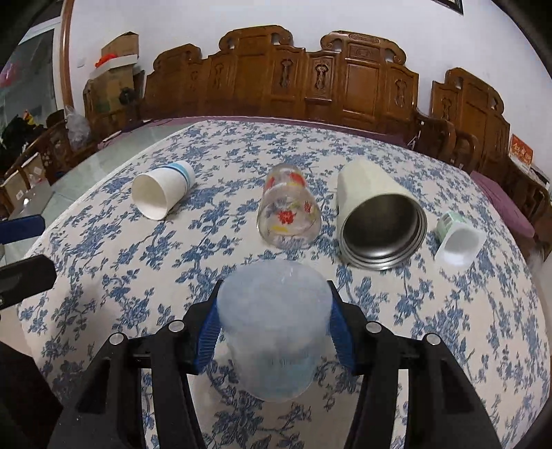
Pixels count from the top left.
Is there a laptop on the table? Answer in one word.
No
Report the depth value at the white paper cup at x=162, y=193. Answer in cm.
24.1
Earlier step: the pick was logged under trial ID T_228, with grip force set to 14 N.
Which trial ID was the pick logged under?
The pick was logged under trial ID T_228.
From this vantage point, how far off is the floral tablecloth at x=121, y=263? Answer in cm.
20.7
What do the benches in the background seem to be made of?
Carved wood
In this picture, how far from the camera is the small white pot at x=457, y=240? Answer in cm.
19.4
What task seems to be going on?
Picking up a cup
